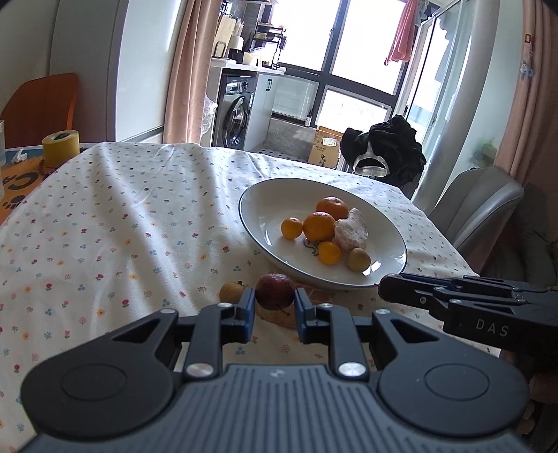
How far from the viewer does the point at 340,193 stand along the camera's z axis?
0.376 m

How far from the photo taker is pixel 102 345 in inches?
2.37

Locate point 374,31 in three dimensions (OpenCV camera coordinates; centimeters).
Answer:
(101.8, -206.8, 193.1)

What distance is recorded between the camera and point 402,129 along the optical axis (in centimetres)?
112.7

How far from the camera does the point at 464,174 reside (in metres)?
1.025

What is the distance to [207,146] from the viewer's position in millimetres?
1587

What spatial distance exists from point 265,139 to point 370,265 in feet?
9.117

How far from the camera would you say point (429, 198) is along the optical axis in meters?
1.216

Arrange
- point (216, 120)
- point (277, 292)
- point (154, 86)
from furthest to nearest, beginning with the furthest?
point (216, 120) > point (154, 86) > point (277, 292)

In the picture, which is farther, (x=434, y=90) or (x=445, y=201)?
(x=434, y=90)

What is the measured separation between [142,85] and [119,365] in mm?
1114

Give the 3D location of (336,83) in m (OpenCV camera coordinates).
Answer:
(0.653, -1.592, 2.394)

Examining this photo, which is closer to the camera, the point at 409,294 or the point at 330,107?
the point at 409,294

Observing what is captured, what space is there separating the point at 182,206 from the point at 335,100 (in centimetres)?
275.3

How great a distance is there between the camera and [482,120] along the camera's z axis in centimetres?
91.5

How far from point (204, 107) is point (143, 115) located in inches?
17.72

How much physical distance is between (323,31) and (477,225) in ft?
8.419

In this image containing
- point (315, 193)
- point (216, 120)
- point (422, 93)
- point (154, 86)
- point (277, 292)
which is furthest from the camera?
point (422, 93)

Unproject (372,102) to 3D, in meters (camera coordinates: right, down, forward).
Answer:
(1.046, -1.407, 2.416)

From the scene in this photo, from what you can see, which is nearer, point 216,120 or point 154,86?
point 154,86

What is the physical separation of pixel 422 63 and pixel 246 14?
190.2 cm

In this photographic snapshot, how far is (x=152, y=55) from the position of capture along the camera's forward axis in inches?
30.99

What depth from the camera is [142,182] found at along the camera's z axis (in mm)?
349
